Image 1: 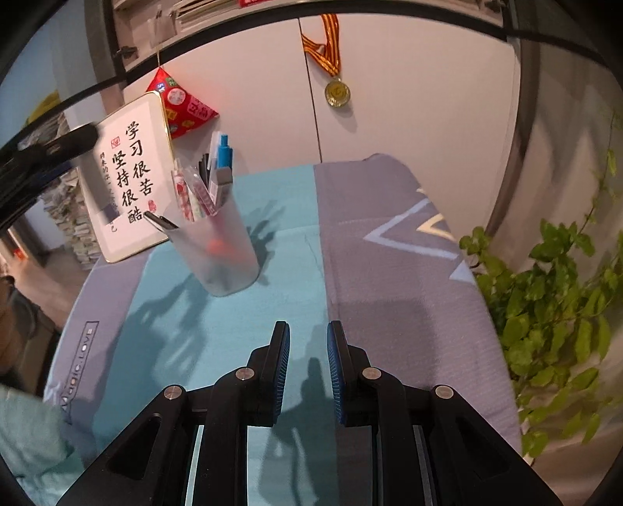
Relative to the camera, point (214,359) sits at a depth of 19.1 centimeters.
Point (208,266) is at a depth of 20.6 centimeters.
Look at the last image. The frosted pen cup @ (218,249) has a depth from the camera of 19.6 centimeters.
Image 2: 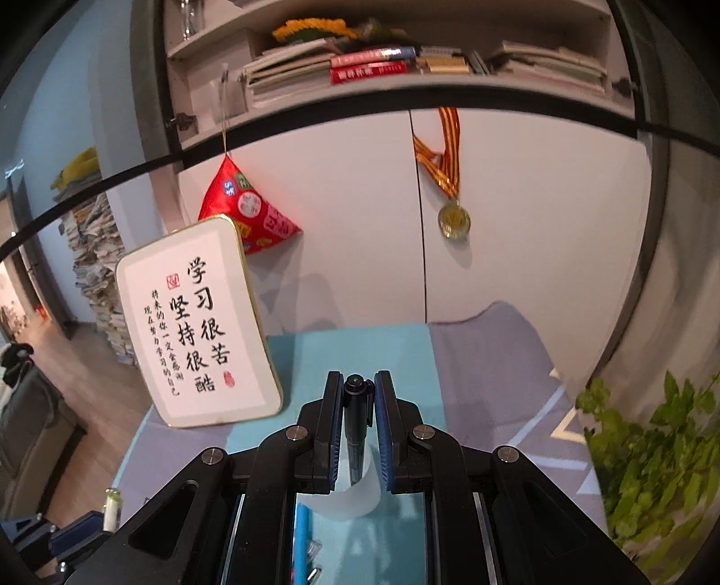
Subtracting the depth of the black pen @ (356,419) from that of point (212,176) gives 35.7 centimeters.
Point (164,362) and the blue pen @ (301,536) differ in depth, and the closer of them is the blue pen @ (301,536).
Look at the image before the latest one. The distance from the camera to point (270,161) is 57.6 centimeters.
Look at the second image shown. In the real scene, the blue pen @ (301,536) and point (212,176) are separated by 61.5 centimeters, point to point.
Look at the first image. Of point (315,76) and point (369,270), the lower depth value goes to point (369,270).
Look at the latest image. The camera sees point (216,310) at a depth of 28.2 centimeters.
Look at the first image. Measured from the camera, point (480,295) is 19.0 centimeters away.
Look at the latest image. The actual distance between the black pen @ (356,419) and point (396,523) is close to 16.2 centimeters.
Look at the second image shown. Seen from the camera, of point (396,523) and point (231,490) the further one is point (396,523).
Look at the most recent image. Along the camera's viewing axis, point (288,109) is 40.3 centimeters out.
